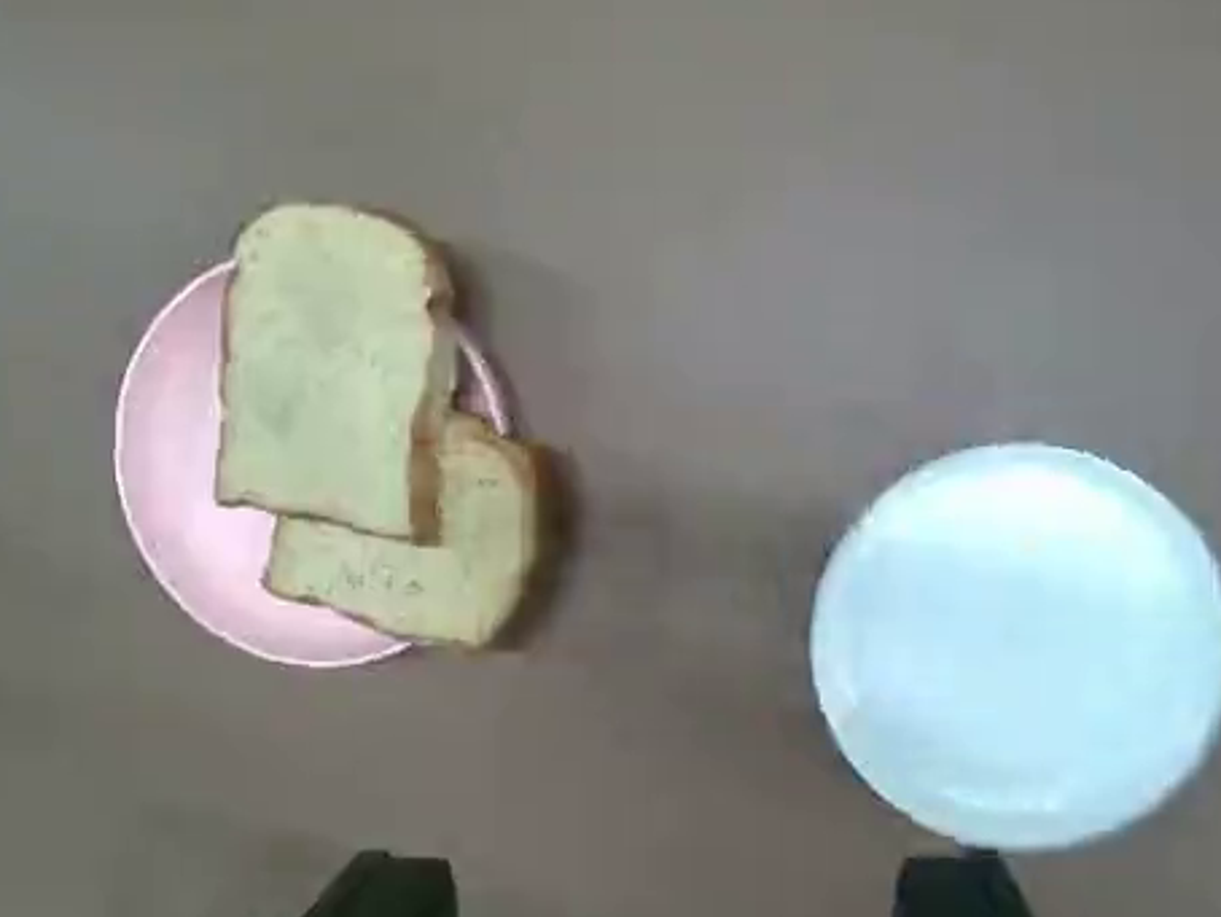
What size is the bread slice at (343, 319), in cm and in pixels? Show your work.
True size ≈ 13.6 cm
Opposite edges: (317, 515), (358, 212)
Size in the image = √((358 - 317)² + (515 - 212)²) = 306 px
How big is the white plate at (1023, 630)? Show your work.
True size ≈ 18.6 cm
Opposite edges: (878, 792), (1169, 501)
Size in the image = √((1169 - 878)² + (792 - 501)²) = 412 px
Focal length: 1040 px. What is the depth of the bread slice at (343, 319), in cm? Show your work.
Depth = focal length · true size / size in the image = 1040 · 13.6 / 306 = 46.2 cm
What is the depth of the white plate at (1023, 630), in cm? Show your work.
Depth = focal length · true size / size in the image = 1040 · 18.6 / 412 = 47.0 cm
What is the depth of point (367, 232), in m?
0.453
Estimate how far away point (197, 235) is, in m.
0.514
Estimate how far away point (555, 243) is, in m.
0.491
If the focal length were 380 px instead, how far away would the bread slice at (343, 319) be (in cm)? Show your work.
Depth = focal length · true size / size in the image = 380 · 13.6 / 306 = 16.9 cm
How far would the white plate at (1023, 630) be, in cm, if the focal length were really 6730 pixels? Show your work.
Depth = focal length · true size / size in the image = 6730 · 18.6 / 412 = 303.8 cm
